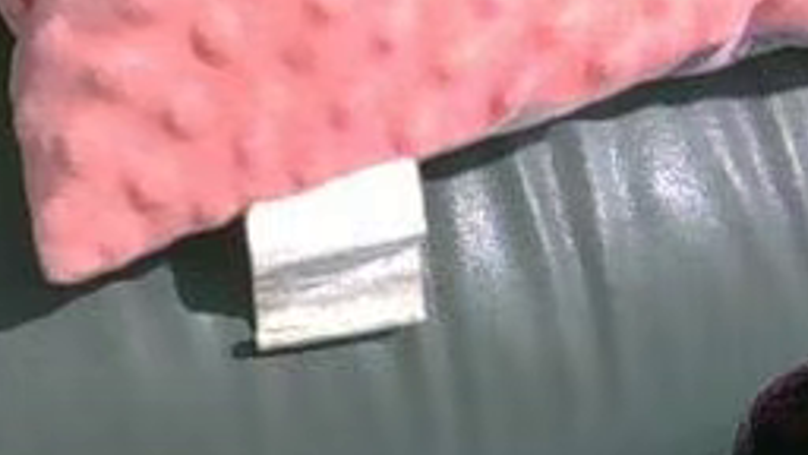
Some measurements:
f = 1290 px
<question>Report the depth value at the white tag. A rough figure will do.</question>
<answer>About 31 centimeters.</answer>
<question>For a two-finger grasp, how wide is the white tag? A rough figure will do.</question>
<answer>About 4 centimeters.</answer>
